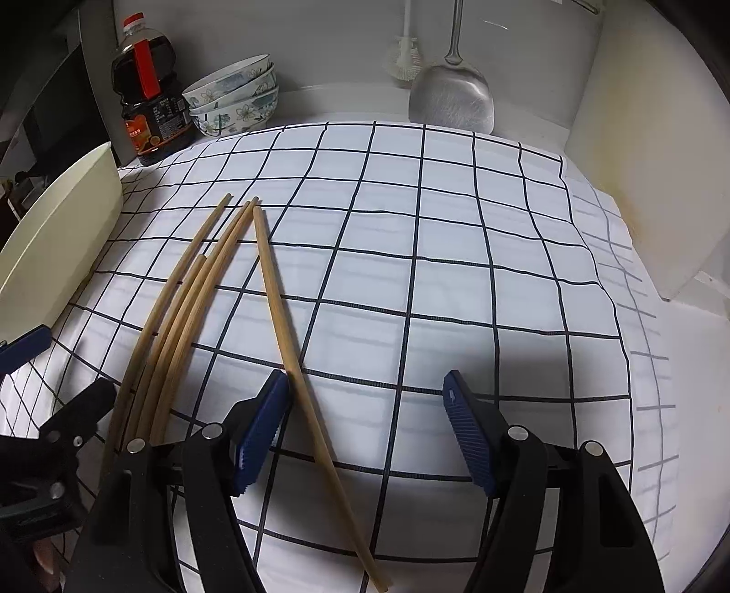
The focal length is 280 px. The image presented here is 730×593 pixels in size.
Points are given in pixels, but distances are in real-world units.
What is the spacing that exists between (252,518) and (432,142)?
0.295 metres

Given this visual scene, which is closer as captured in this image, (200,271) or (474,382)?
(474,382)

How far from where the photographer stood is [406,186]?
7.94 inches

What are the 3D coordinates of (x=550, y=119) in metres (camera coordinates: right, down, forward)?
(0.261, -0.273, 0.262)

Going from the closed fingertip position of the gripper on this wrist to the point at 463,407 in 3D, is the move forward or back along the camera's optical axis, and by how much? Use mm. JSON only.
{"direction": "back", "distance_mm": 37}

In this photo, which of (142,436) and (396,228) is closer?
(142,436)

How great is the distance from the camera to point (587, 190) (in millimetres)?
197

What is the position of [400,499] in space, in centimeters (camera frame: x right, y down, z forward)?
(1.4, 7.7, 9.6)

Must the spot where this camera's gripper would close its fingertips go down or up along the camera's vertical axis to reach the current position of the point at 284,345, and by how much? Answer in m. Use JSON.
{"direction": "up", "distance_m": 0.020}

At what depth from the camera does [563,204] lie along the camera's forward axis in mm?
192

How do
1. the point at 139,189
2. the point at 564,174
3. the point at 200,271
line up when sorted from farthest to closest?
1. the point at 139,189
2. the point at 564,174
3. the point at 200,271

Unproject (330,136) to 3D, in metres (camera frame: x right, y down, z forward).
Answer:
(-0.034, -0.164, 0.224)

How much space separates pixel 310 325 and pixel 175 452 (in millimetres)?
89

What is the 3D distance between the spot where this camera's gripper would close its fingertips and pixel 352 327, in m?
0.031

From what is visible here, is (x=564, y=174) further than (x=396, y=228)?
Yes

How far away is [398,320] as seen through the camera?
0.461 feet

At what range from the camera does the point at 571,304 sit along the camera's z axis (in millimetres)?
139

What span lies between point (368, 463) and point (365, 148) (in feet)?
0.778

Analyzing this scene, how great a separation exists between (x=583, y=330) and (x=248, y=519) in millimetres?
200

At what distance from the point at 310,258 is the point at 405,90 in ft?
0.959

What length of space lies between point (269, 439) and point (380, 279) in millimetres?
100

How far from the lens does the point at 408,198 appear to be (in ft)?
0.635

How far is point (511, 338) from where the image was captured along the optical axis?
0.132 metres

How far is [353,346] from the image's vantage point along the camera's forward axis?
0.133 meters

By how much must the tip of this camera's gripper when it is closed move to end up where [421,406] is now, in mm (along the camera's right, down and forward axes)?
(23, 5, -12)

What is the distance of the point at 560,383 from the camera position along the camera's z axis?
0.117m

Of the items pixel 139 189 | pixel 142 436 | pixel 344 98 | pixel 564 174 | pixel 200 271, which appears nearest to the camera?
pixel 142 436
